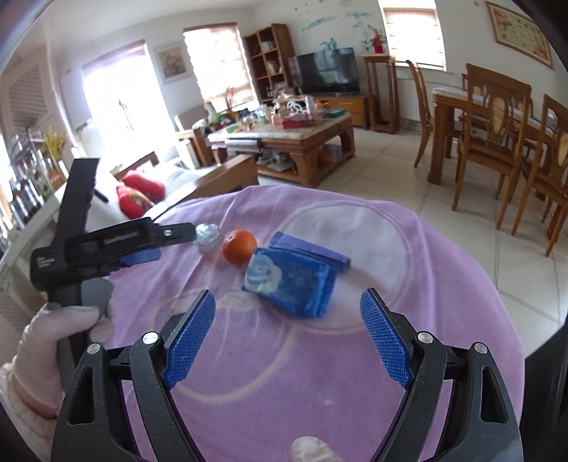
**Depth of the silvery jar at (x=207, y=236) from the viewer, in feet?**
0.9

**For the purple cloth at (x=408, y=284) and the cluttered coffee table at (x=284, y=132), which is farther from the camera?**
cluttered coffee table

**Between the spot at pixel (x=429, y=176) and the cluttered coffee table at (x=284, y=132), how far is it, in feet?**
4.1

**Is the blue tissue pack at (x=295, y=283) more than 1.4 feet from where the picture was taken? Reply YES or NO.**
NO

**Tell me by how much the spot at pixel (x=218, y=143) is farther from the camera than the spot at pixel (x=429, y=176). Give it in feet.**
2.3

